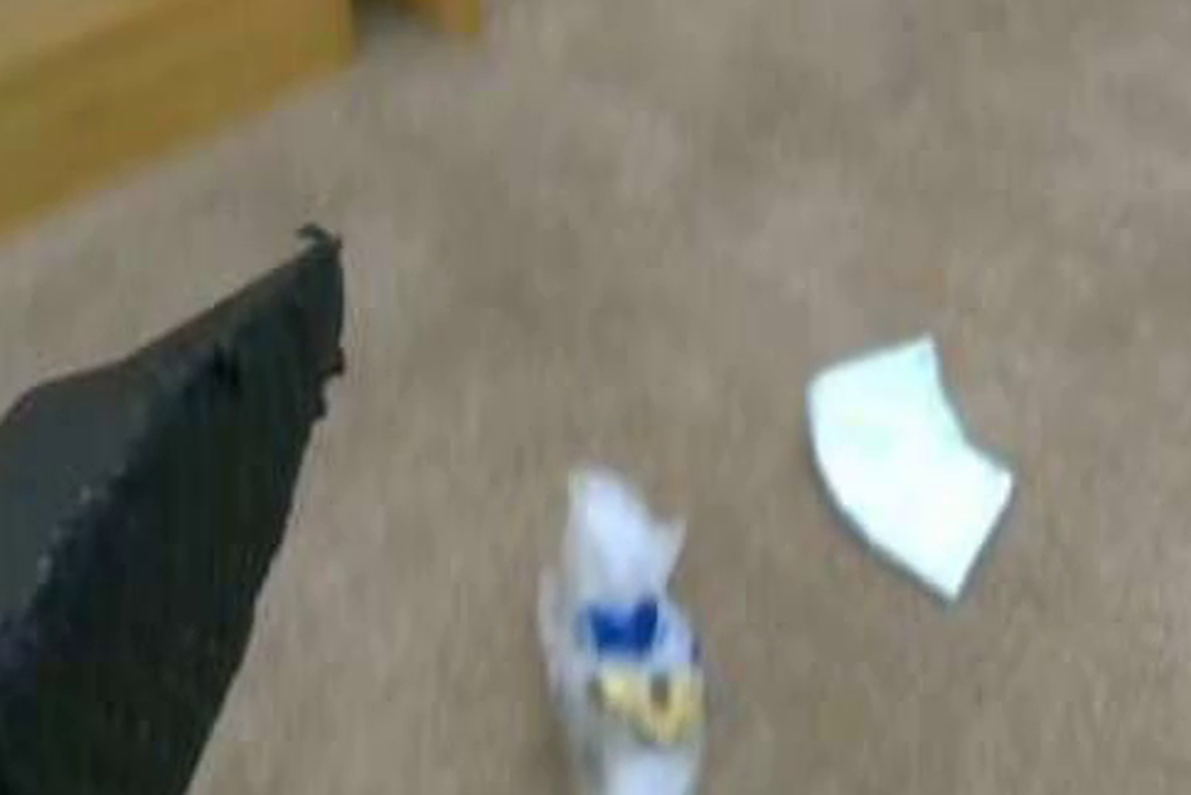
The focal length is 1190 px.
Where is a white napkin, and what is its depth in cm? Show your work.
Pixel: (906, 476)
Endpoints: (841, 514), (966, 440)
Size in the image = √((966 − 841)² + (514 − 440)²) = 145 px
True size ≈ 8.9 cm
Distance = focal length × true size / size in the image = 1190 × 8.9 / 145 = 73.0 cm
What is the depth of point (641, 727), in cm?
51.2
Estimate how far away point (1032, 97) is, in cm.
103.3
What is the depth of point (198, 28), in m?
0.893
